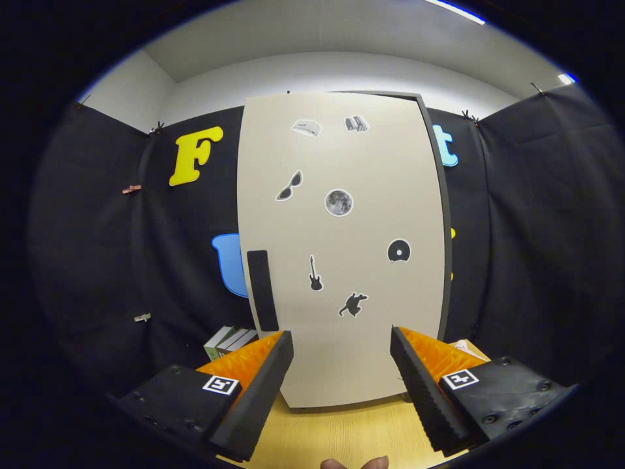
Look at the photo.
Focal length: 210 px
Measured from the camera, the spot at (198, 200) is 84cm away.
The distance of the spot at (326, 298) from the spot at (420, 279) is about 16cm.
The camera sees the spot at (499, 331) at a depth of 70cm.
Between the spot at (392, 173) and the spot at (518, 239), the one that comes first in depth is the spot at (392, 173).
The camera is separated from the spot at (420, 279) by 32cm.
A straight line from the spot at (430, 191) to the spot at (392, 173) would be 8cm long.
